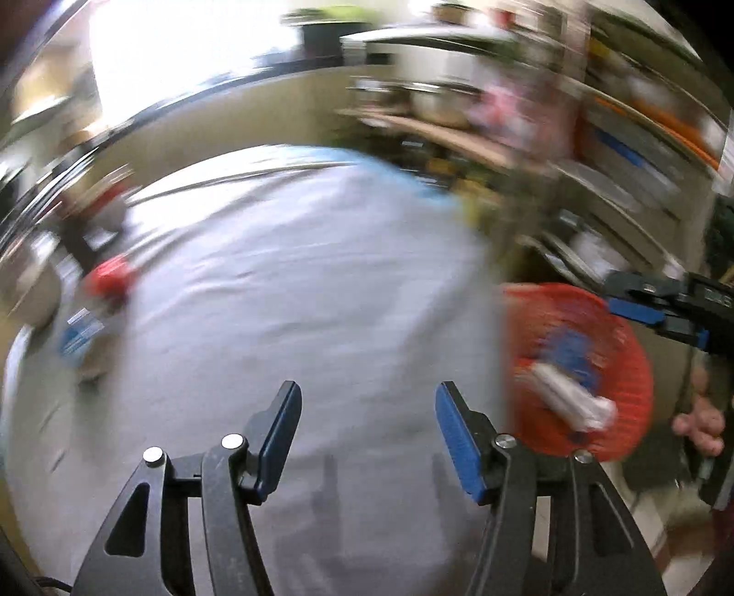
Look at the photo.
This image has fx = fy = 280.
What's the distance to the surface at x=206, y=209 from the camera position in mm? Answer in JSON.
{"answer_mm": 367}

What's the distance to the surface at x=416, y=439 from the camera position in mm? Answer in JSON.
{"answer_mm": 174}

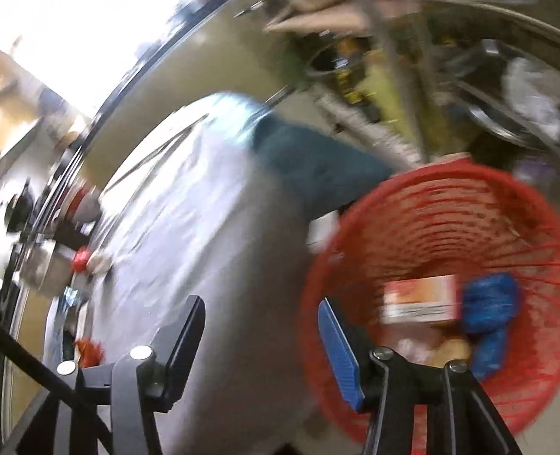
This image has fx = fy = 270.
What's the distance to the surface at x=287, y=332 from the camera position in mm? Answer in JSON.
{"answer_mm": 211}

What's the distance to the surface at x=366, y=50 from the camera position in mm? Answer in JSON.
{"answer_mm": 561}

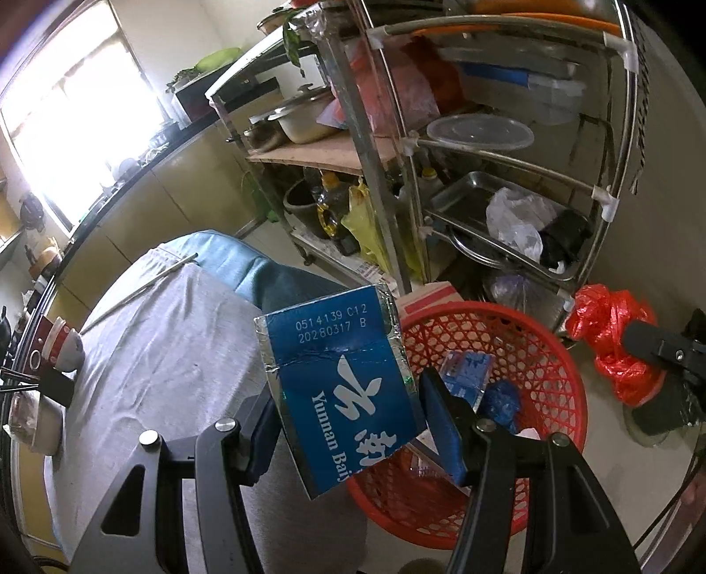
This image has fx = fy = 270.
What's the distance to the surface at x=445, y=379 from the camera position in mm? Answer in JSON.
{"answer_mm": 271}

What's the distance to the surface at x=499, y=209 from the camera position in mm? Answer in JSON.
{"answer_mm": 417}

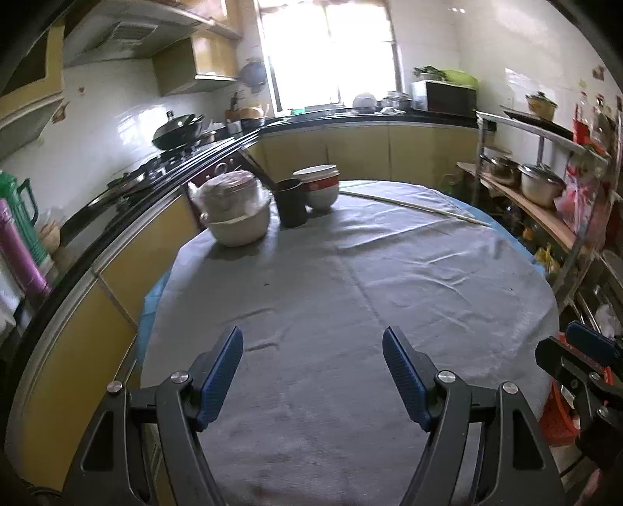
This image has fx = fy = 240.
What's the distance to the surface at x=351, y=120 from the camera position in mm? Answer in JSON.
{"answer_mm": 1318}

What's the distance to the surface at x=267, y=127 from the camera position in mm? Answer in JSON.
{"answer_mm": 1396}

